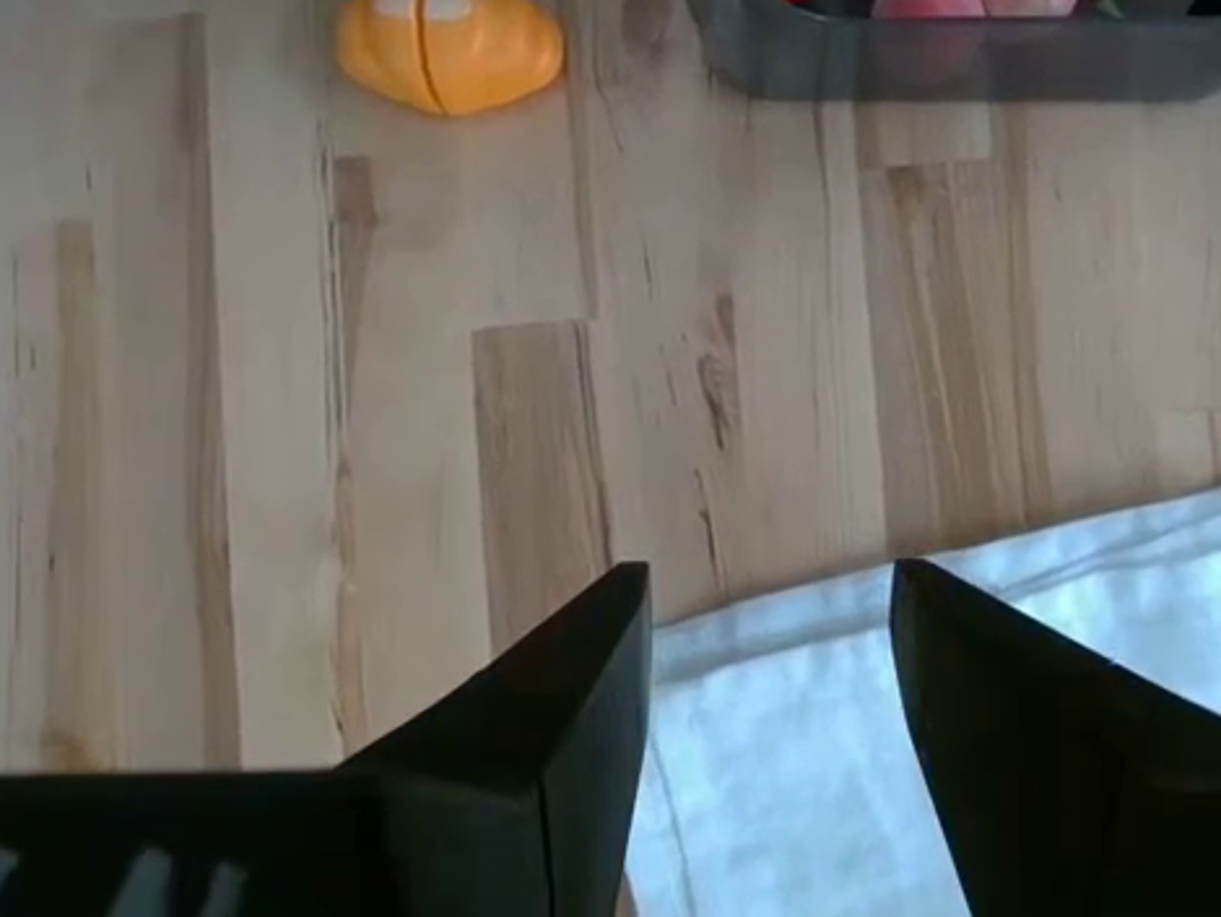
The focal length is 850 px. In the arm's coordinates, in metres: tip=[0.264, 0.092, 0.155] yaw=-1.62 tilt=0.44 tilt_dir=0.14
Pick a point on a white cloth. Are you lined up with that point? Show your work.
White cloth: at (1180, 627)
Where the gripper would land: (782, 546)
Error right in the picture ~ 0.119 m
Error up in the picture ~ -0.023 m
Picture right, in the arm's axes = (cos(yaw), sin(yaw)) = (cos(-1.62), sin(-1.62)) = (-0.049, -0.999)
Picture up, in the arm's axes = (-sin(yaw), cos(yaw)) = (0.999, -0.049)
Move = error right * picture right + error up * picture up = 0.119 * (-0.049, -0.999) + (-0.023) * (0.999, -0.049) = (-0.029, -0.118) m
New position = tip + move = (0.264, 0.092) + (-0.029, -0.118) = (0.235, -0.026) m
Distance to move = sqrt((-0.029)**2 + (-0.118)**2) = 0.122 m
Lined up (within 0.02 m)? 0.122 >= 0.02, so no
